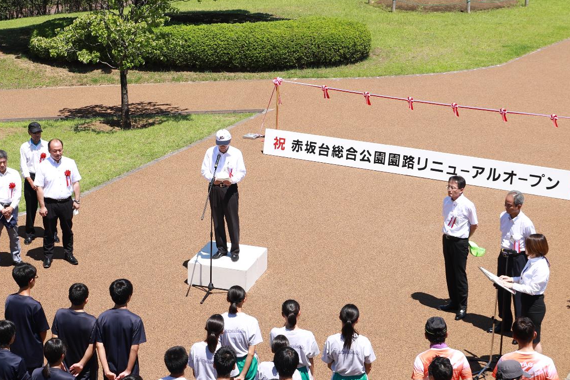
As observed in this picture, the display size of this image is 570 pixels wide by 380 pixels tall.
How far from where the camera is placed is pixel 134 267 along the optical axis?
12.5 m

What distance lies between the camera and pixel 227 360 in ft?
21.4

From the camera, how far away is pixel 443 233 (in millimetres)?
11726

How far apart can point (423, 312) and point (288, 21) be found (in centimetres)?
1724

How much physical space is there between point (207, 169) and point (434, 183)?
19.8 feet

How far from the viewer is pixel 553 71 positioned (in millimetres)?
25108

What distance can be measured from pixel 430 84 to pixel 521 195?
14134mm

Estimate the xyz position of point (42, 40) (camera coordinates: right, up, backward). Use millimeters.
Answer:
(-5717, 3522, -20123)

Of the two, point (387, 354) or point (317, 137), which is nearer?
point (387, 354)

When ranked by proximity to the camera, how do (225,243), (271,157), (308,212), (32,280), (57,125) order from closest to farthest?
(32,280) < (225,243) < (308,212) < (271,157) < (57,125)

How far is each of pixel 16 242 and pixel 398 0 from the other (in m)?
25.5

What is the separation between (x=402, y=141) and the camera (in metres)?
18.6

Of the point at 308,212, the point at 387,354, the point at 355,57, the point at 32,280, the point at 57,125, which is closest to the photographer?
the point at 32,280

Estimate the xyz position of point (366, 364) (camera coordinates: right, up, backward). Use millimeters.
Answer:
(703, -1515, -7628)

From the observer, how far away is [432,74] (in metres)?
25.1

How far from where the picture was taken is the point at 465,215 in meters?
11.0

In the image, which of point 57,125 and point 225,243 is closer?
point 225,243

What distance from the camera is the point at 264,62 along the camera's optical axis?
25.9 metres

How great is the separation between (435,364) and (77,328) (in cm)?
323

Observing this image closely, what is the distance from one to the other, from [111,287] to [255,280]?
4484 mm

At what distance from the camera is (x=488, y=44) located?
28458mm

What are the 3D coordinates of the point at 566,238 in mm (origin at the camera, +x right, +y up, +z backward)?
(4311, -749, -13784)

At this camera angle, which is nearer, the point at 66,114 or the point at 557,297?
the point at 557,297
